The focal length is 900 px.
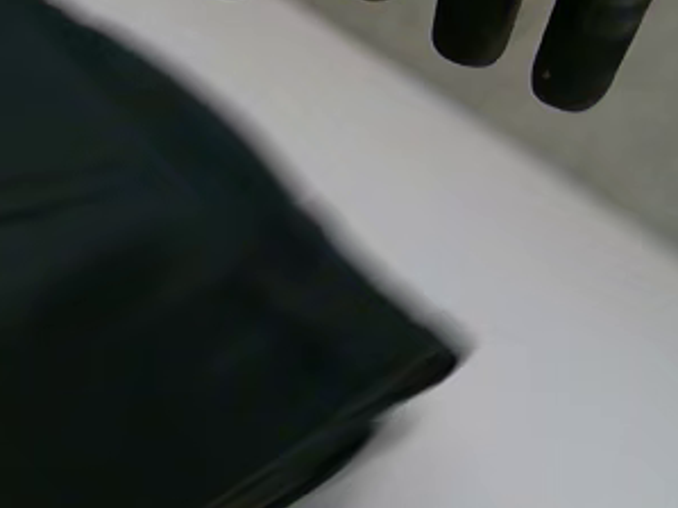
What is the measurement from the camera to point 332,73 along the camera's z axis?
2.059 feet

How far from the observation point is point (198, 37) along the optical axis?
58.3 cm

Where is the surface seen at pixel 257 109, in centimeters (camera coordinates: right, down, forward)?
(-5.0, -8.7, 54.6)

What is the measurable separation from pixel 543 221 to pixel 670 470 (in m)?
0.19

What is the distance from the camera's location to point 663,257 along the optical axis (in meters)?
0.65

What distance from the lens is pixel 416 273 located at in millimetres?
496

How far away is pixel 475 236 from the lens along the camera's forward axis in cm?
55.0

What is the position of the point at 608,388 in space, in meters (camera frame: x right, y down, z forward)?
(0.143, 0.073, 0.502)

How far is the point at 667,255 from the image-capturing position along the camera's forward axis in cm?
65.8

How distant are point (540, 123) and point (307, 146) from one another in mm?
214

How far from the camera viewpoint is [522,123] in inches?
26.89

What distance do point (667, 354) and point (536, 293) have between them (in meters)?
0.09

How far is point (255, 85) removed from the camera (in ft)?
1.86

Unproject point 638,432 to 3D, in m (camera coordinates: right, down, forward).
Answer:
(0.154, 0.093, 0.488)

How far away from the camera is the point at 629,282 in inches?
23.70

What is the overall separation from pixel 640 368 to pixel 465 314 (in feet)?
0.39
